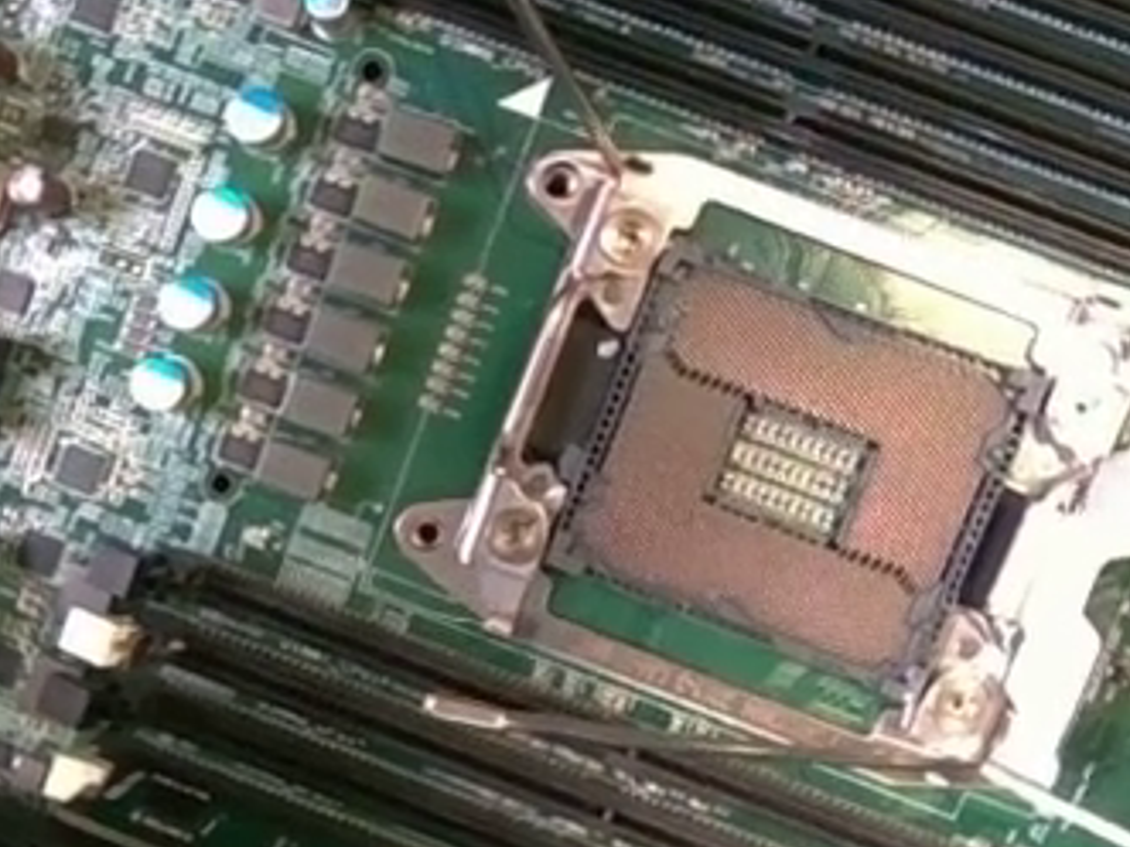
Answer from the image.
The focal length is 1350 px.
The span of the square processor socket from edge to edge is 2 in.
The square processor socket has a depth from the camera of 8 in.
